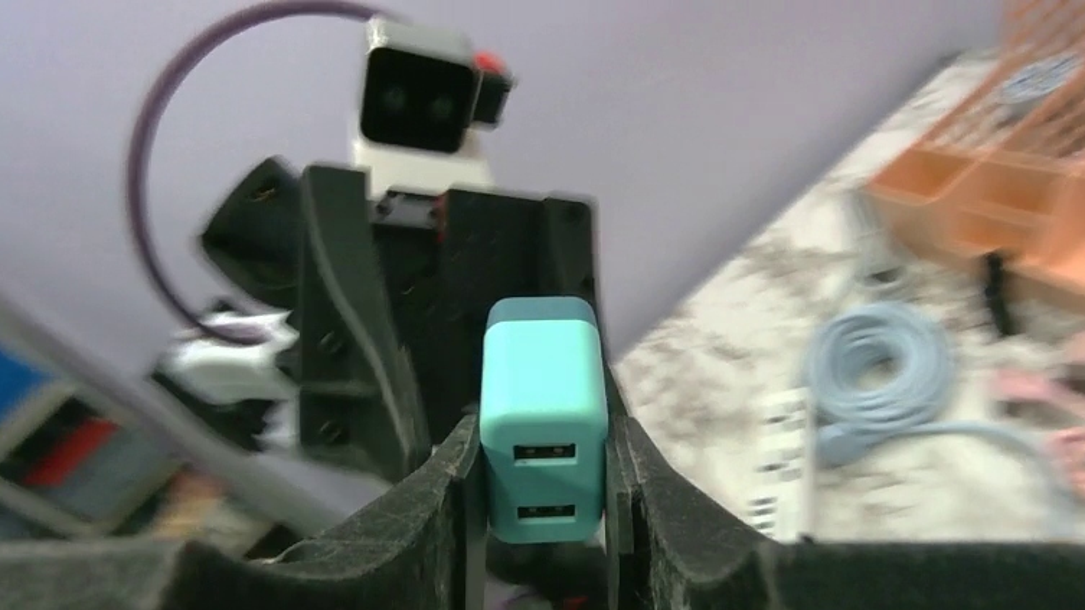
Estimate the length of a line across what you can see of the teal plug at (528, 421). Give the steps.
True size ≈ 2.5 cm
Opposite edges: (480, 421), (608, 421)
Size in the image = 608 - 480 = 128 px
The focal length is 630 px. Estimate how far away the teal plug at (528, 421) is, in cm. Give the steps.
Distance from the camera = focal length * true size / size in the image = 630 * 2.5 / 128 = 12.3 cm
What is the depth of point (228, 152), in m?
0.630
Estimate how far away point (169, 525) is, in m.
1.996
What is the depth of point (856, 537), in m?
0.466
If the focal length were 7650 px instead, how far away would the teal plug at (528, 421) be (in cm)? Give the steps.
Distance from the camera = focal length * true size / size in the image = 7650 * 2.5 / 128 = 149.4 cm
